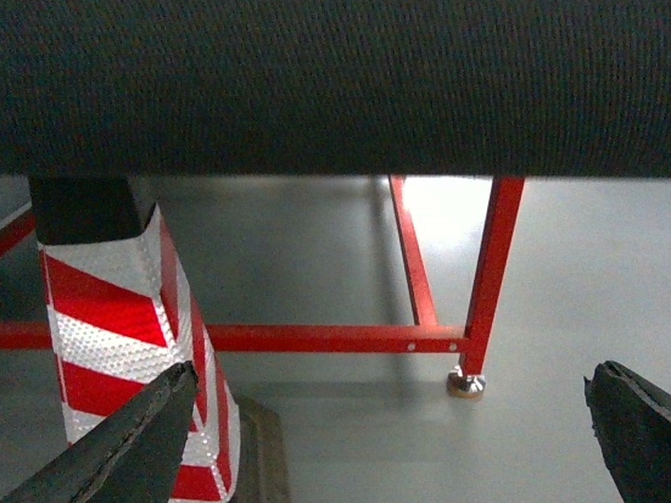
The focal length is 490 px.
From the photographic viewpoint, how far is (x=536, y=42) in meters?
0.113

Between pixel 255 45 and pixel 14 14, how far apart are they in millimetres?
55

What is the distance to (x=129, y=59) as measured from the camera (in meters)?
0.118

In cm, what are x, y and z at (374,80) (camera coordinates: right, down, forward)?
(0.9, -4.1, 11.8)

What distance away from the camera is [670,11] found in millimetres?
110

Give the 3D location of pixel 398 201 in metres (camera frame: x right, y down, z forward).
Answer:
(0.177, -0.139, 1.367)

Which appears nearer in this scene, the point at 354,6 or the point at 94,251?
the point at 354,6

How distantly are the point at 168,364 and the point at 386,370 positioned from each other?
1.799 feet

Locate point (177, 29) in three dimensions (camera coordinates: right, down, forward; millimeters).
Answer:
(-36, -51, 114)

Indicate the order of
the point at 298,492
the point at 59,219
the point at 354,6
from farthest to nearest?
the point at 298,492
the point at 59,219
the point at 354,6

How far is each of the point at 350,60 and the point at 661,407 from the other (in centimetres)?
9.5

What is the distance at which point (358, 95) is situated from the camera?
12.0 cm

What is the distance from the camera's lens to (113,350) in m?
0.542

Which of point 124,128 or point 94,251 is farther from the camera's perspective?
point 94,251

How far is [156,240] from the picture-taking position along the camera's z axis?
0.543 meters

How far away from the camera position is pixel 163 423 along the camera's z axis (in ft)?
0.275

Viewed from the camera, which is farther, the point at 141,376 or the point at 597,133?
the point at 141,376

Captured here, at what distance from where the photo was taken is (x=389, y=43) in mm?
114

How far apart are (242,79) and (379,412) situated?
2.889ft

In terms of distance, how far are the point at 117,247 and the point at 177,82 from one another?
42.5 centimetres

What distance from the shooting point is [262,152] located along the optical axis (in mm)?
132

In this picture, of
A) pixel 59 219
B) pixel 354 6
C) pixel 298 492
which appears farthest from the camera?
pixel 298 492

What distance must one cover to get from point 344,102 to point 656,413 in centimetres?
9.3
